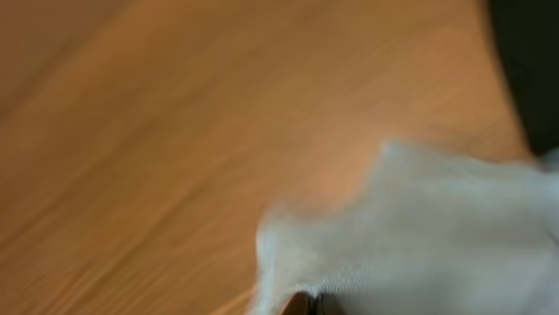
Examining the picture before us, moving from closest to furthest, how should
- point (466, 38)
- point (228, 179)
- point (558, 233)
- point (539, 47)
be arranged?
point (558, 233)
point (539, 47)
point (466, 38)
point (228, 179)

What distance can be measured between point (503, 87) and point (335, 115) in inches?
5.71

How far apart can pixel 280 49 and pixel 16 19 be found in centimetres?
35.8

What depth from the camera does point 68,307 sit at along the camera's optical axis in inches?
17.51

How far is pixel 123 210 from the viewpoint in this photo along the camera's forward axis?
0.439 m

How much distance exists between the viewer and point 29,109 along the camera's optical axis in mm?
528

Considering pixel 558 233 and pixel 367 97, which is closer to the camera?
pixel 558 233

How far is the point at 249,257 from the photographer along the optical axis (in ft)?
1.214

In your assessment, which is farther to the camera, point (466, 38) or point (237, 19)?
point (237, 19)

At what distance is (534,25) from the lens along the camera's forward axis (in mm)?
303

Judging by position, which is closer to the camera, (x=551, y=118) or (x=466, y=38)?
(x=551, y=118)

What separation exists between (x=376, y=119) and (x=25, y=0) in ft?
1.529

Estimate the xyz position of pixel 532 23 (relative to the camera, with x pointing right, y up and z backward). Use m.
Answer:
(0.209, 0.111, -0.304)

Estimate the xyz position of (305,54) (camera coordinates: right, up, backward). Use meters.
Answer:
(0.027, 0.102, -0.385)

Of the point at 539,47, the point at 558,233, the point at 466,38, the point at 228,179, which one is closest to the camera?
the point at 558,233

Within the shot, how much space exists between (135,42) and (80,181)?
17.6 cm

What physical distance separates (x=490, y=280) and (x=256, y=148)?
0.779 feet

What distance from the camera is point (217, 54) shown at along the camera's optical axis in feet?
1.400

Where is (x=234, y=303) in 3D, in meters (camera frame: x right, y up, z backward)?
(-0.042, -0.139, -0.367)

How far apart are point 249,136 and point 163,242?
5.63 inches

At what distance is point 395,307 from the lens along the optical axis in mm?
310

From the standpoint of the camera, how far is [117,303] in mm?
420

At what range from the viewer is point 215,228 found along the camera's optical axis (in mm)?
390
